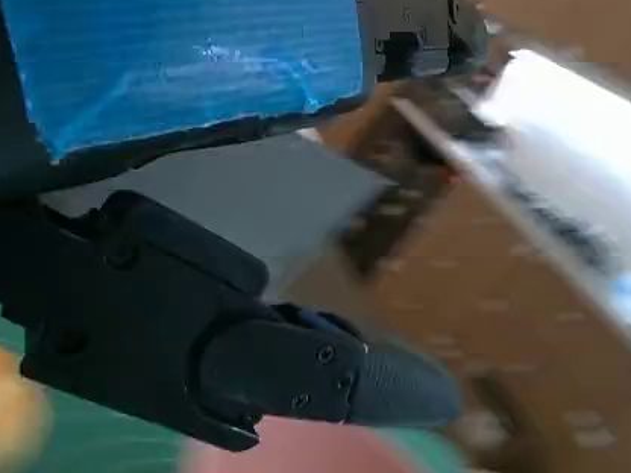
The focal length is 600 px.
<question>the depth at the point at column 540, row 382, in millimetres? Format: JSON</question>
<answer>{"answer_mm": 2020}</answer>
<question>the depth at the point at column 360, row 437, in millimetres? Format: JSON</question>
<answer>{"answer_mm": 398}</answer>
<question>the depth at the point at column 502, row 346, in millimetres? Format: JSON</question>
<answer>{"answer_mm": 2188}</answer>
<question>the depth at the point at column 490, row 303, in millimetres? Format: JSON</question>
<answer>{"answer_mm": 2310}</answer>
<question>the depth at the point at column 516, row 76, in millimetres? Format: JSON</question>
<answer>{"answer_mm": 2956}</answer>
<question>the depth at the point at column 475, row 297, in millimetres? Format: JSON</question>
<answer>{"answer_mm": 2379}</answer>
